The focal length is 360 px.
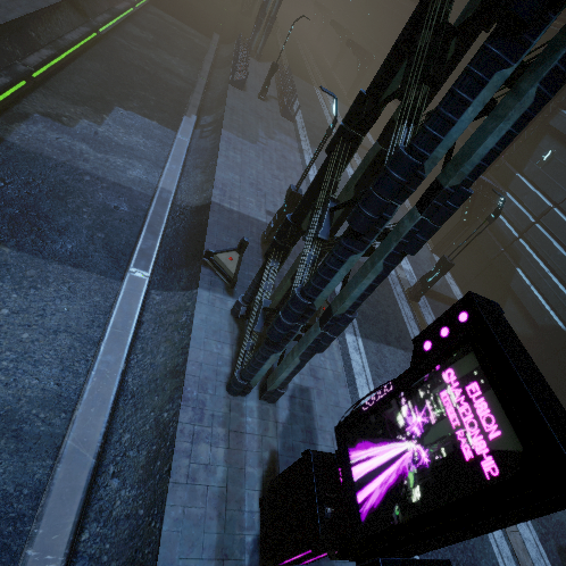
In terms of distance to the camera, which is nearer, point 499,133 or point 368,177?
point 499,133

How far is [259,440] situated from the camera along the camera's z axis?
27.7 ft

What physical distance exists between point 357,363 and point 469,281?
39.1ft

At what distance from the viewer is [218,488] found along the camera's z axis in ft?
23.8

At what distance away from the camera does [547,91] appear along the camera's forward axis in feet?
15.1

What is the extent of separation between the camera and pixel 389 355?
1322cm

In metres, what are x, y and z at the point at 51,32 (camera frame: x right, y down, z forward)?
(-12.21, -13.12, 20.30)

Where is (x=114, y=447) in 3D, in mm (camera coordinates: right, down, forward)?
(-3714, 3647, 7829)

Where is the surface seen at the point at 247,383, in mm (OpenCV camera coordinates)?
(-854, 2443, 8570)

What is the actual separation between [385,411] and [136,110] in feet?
65.5

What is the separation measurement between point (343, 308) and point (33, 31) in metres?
22.0

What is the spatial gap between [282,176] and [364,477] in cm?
1690

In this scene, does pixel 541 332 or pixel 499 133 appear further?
pixel 541 332

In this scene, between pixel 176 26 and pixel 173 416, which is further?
pixel 176 26

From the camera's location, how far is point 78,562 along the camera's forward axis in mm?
6267

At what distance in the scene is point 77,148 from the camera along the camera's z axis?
1491 centimetres

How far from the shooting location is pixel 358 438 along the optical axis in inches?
219

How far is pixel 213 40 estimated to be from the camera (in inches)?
1343

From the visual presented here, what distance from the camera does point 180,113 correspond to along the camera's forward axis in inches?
860

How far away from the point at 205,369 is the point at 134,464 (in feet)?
8.42

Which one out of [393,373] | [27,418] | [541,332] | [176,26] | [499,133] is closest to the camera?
[499,133]

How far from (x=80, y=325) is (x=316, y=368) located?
6.69 metres

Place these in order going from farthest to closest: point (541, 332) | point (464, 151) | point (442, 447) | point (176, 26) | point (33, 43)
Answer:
point (176, 26), point (33, 43), point (541, 332), point (464, 151), point (442, 447)
